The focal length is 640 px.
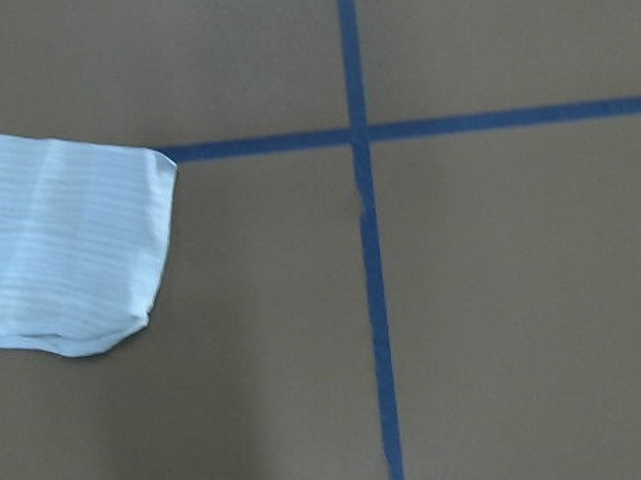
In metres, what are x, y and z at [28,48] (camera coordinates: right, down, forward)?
(-0.174, -0.114, 0.373)

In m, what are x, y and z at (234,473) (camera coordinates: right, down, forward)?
(-0.049, 0.133, 0.357)

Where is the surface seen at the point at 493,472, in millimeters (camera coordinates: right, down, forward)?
(96, 130, 360)

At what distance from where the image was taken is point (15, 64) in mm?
372

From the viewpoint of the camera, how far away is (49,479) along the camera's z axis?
35.5 cm

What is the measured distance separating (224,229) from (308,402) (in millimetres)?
110

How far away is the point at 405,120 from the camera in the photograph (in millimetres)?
373

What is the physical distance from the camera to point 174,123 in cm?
37.1

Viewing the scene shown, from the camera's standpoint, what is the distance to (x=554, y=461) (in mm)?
362

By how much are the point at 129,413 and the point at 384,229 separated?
181 mm

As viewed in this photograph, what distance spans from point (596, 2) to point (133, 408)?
35.4 cm

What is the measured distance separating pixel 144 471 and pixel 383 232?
19.4 centimetres

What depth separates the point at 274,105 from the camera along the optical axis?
37.3cm

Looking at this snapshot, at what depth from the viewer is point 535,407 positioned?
36.4cm

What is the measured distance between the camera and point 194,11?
0.376 m

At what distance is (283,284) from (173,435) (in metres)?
0.107

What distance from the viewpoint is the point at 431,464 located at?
360 mm

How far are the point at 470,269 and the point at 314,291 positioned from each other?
3.51 inches
